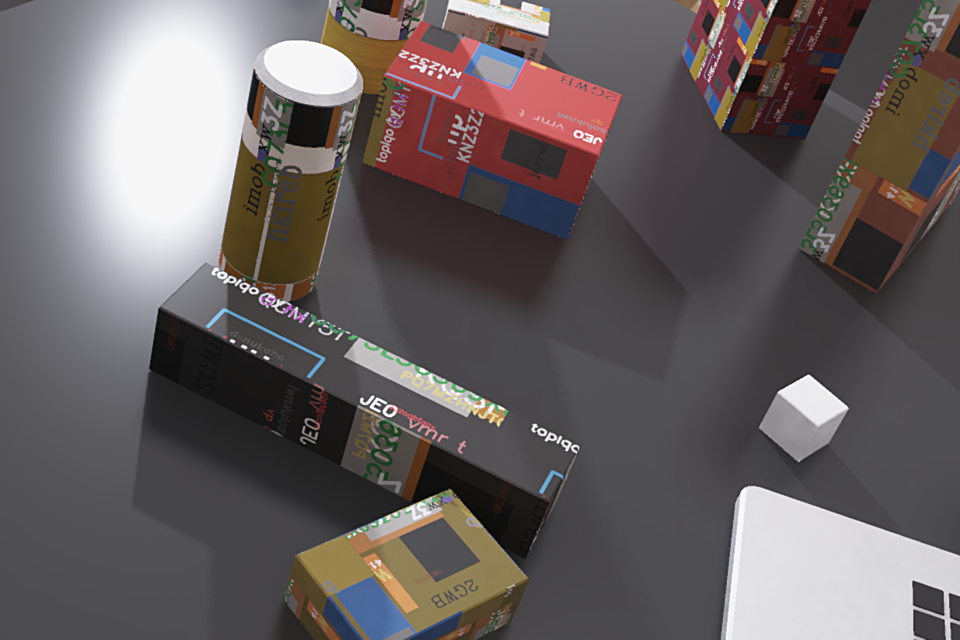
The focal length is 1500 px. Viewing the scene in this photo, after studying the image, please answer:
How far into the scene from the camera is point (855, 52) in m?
2.709

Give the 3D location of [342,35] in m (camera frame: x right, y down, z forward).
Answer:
(-0.086, -0.179, 0.943)

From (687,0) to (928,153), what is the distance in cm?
146.7

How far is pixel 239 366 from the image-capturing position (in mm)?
706

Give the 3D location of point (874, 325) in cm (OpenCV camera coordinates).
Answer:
(24.1, 0.3, 91.5)

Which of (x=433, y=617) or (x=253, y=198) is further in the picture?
(x=253, y=198)

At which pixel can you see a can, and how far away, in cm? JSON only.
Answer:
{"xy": [289, 166], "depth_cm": 72.7}

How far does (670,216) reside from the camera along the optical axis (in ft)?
3.108

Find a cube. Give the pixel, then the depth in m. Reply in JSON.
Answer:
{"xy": [803, 418], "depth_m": 0.791}

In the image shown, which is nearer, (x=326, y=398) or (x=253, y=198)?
(x=326, y=398)

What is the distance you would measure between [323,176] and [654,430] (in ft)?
0.721

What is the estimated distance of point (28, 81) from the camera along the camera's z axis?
34.72 inches

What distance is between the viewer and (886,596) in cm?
72.8

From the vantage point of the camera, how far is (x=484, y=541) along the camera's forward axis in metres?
0.662

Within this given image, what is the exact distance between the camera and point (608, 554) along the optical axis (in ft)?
2.358

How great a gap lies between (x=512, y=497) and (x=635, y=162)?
0.363 m

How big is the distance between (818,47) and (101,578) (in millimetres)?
612

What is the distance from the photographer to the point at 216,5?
39.26 inches

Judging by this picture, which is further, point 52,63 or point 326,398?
point 52,63
